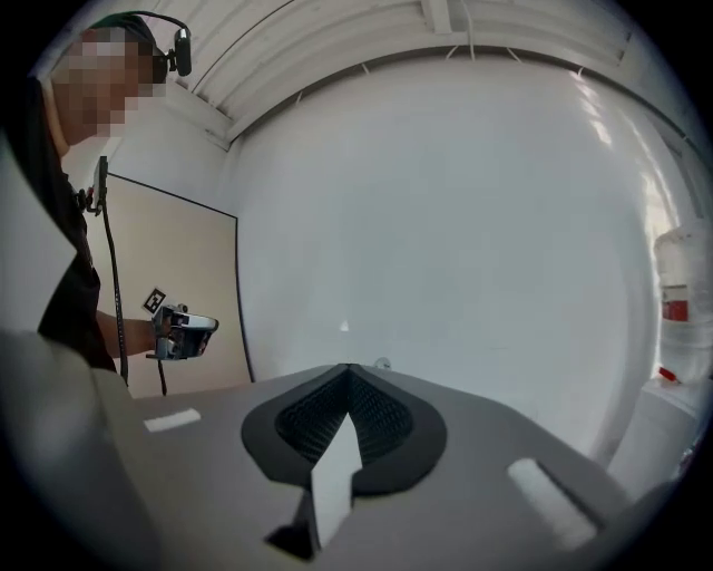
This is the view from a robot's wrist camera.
Question: Find the depth of point (255, 254). Roughly is fine. Reply in plain English.
Answer: Roughly 89 centimetres.

Question: Camera distance of point (295, 238)? Roughly is fine. Reply in plain English.
Answer: Close to 77 centimetres.

Question: What's the depth to point (408, 277)? Roughly is fine. Reply in plain English.
Answer: It's about 56 centimetres away.

Question: Does point (452, 325) or point (240, 288) sit farther from the camera? Reply in plain English.
Answer: Point (240, 288) is the more distant one.

Question: Answer this for the image: point (321, 318) closer to the camera than point (469, 240)? (yes/no)
Answer: no

Question: how far is point (295, 238) from point (240, 288) in real life
Roughly is fine. Reply in plain English.
Answer: Around 51 centimetres.

Question: How far apart, point to point, are point (408, 277) and point (452, 325)? Roughly is fine. Reply in plain English.
Answer: I'd say 22 centimetres.

